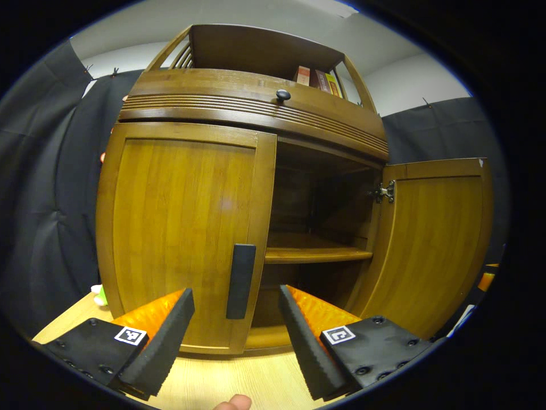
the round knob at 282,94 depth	26.6 centimeters
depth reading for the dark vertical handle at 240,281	24.5 centimeters
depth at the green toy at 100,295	32.5 centimeters
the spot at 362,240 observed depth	40.7 centimeters
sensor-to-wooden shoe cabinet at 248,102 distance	26.3 centimeters
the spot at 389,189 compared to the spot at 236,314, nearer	the spot at 236,314
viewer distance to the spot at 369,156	34.8 centimeters
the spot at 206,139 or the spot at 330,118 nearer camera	the spot at 206,139
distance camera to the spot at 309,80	47.8 centimeters
